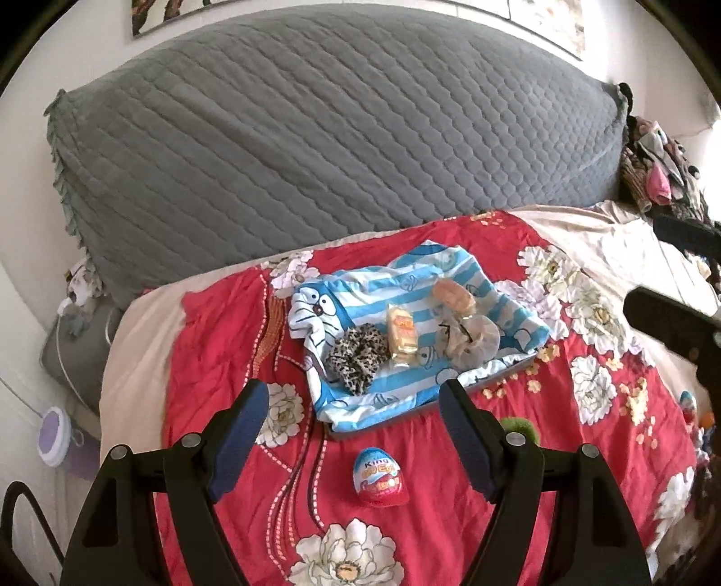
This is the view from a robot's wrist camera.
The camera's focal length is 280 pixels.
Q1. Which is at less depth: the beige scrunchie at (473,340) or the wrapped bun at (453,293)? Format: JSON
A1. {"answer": "beige scrunchie"}

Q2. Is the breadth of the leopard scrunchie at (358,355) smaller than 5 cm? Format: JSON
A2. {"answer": false}

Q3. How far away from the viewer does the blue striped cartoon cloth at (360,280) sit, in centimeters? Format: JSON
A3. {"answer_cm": 46.0}

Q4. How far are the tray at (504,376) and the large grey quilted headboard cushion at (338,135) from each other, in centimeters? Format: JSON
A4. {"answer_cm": 55.9}

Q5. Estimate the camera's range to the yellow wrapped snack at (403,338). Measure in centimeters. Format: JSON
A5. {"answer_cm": 37.8}

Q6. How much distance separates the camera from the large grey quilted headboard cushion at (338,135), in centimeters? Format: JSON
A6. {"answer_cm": 51.8}

